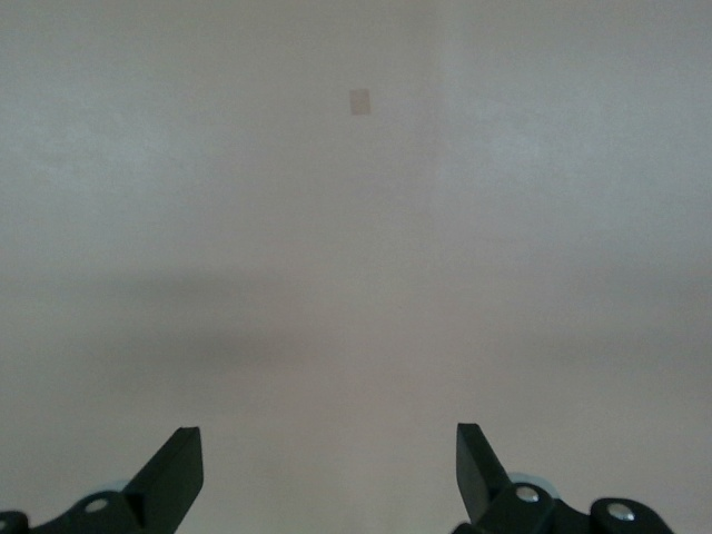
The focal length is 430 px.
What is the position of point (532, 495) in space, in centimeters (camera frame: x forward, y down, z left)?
(10.2, 5.3, -4.1)

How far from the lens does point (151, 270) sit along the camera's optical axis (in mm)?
555

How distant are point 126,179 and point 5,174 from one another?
0.150m

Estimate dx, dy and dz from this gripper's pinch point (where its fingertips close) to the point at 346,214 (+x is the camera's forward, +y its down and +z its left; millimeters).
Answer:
(381, -135, 6)

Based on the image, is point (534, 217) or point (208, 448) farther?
point (208, 448)

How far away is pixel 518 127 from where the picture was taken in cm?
53.0

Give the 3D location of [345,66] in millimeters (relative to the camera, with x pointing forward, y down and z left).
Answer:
(518, -248, 17)

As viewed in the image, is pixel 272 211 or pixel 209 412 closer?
pixel 272 211

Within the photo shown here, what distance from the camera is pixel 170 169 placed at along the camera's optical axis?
0.535 metres

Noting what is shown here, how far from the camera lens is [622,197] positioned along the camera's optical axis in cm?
54.4

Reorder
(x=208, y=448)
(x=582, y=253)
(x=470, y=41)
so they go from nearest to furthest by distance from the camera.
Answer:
(x=470, y=41), (x=582, y=253), (x=208, y=448)

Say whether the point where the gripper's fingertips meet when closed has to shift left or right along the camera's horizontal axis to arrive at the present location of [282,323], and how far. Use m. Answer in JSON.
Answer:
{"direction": "left", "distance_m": 0.091}

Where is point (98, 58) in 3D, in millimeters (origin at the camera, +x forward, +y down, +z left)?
(514, -257, 314)

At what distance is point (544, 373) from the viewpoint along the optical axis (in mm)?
580

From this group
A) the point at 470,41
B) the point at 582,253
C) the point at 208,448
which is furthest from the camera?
the point at 208,448

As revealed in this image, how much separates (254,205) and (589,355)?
19.07 inches

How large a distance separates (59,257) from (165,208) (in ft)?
0.505

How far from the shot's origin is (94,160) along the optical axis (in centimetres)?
53.3

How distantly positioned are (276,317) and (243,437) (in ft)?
0.585

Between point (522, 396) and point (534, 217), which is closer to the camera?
point (534, 217)

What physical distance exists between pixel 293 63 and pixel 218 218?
21.0 centimetres

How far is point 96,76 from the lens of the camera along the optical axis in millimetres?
517

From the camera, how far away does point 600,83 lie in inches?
20.56

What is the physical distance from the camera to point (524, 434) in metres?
0.594

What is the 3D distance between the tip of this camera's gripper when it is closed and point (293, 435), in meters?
0.465

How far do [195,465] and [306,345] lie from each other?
0.427m

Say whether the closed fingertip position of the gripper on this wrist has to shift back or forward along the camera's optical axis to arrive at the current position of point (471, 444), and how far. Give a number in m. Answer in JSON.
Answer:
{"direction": "back", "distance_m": 0.033}
